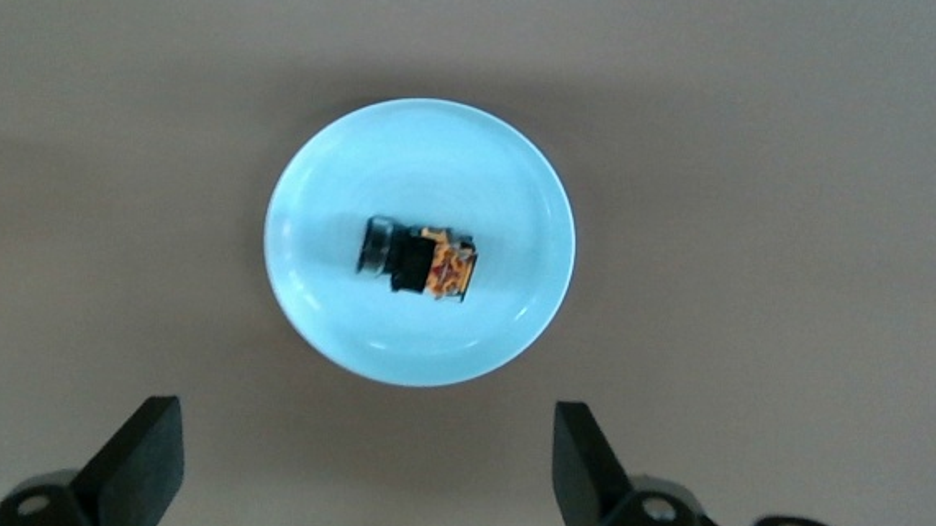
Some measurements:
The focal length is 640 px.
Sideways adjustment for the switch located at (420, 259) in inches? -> Right: 0.6 inches.
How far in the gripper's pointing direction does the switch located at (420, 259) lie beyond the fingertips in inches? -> 8.1 inches.
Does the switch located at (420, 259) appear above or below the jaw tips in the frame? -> Above.
